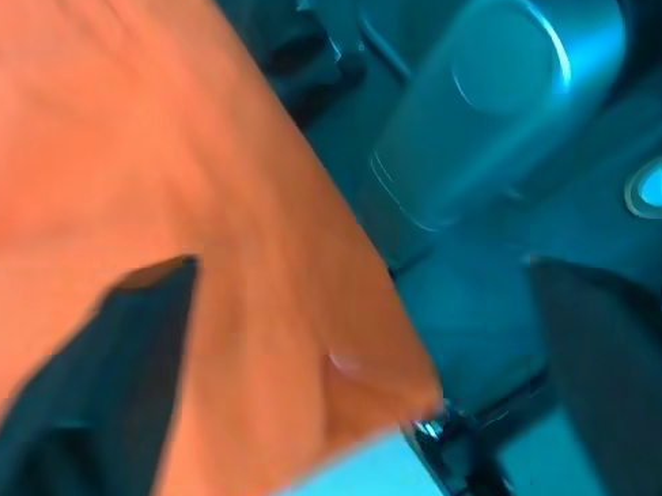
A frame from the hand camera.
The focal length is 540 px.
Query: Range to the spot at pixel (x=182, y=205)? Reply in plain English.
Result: Around 15.8 cm.
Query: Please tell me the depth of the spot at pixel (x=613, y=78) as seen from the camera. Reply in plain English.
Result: It's roughly 25.0 cm from the lens.
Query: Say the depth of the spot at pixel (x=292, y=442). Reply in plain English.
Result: 14.9 cm.
